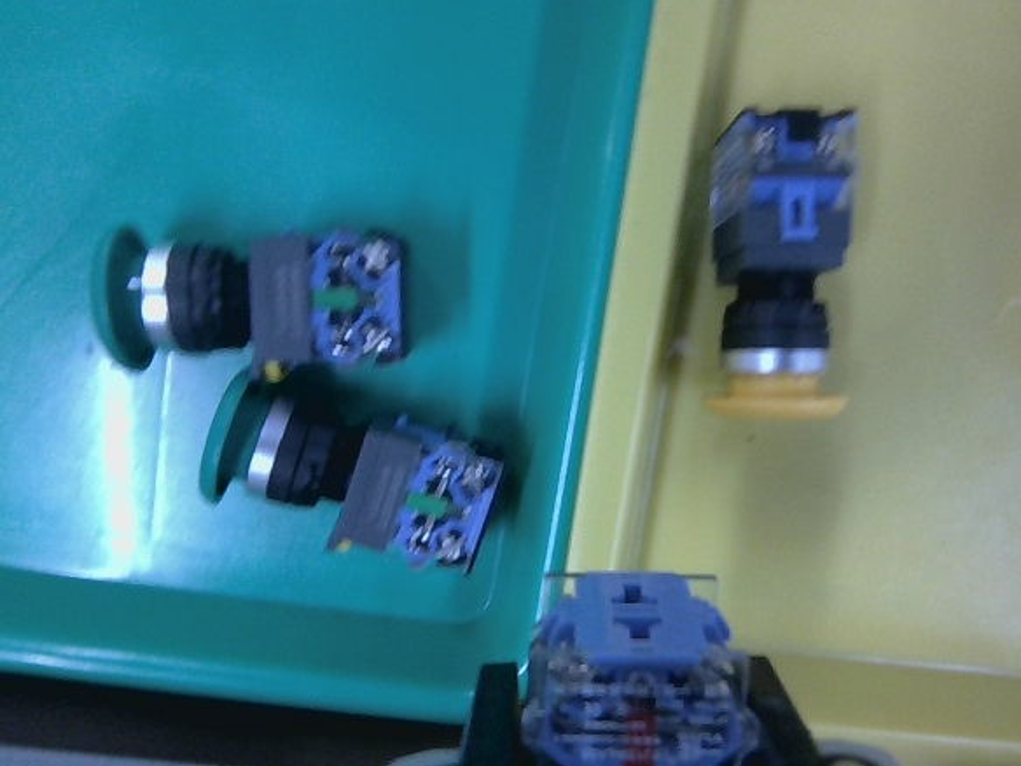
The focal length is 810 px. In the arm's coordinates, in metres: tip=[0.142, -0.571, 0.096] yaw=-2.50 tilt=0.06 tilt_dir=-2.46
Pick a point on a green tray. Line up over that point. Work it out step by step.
Green tray: at (460, 125)
Where the gripper would land: (584, 565)
Gap right in the image: about -0.033 m
Gap up in the image: about 0.132 m
Image right, in the arm's axes = (cos(yaw), sin(yaw)) = (cos(-2.50), sin(-2.50)) = (-0.801, -0.598)
Image up, in the arm's axes = (-sin(yaw), cos(yaw)) = (0.598, -0.801)
Move = gap right * image right + gap up * image up = -0.033 * (-0.801, -0.598) + 0.132 * (0.598, -0.801) = (0.105, -0.086) m
New position = tip + move = (0.142, -0.571) + (0.105, -0.086) = (0.247, -0.657) m
Distance to move = sqrt(0.105^2 + (-0.086)^2) = 0.136 m
Lined up to begin with (within 0.02 m)? 0.136 >= 0.02, so no
